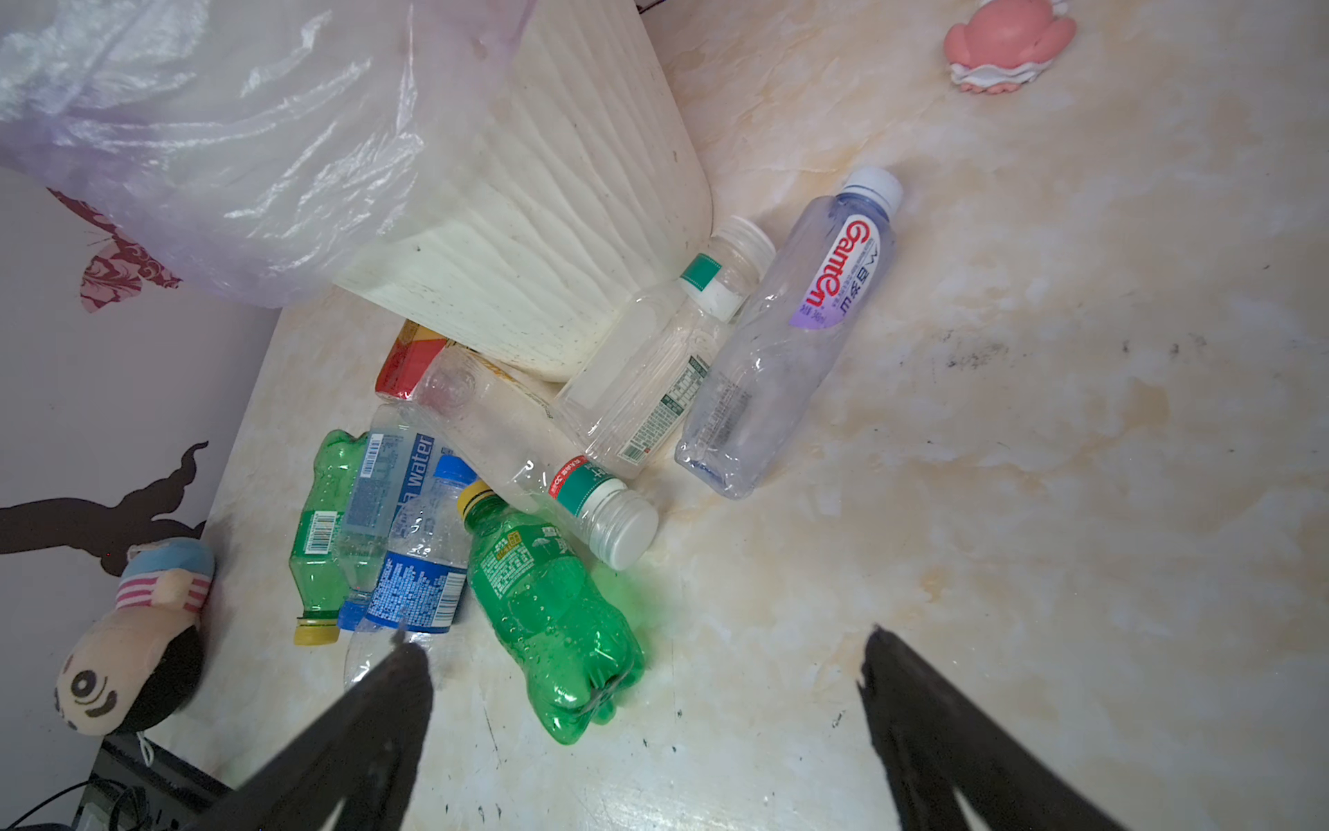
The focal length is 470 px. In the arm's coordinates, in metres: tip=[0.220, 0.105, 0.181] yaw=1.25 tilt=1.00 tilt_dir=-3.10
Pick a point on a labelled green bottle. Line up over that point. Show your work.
Labelled green bottle: at (570, 638)
Spot straight below the gripper: (821, 650)
Gap right in the image ≈ -0.115 m
Gap up in the image ≈ 0.004 m
Image right, in the arm's axes = (cos(yaw), sin(yaw)) = (cos(1.25), sin(1.25)) = (0.315, 0.949)
Image up, in the arm's axes = (-sin(yaw), cos(yaw)) = (-0.949, 0.315)
Move = gap right · image right + gap up · image up = -0.115 · (0.315, 0.949) + 0.004 · (-0.949, 0.315) = (-0.040, -0.108) m
New position = tip + move = (0.220, 0.105) + (-0.040, -0.108) = (0.180, -0.003) m
Distance to move = √((-0.040)² + (-0.108)²) = 0.115 m
Lined up before moving (within 0.02 m)? 0.115 ≥ 0.02, so no
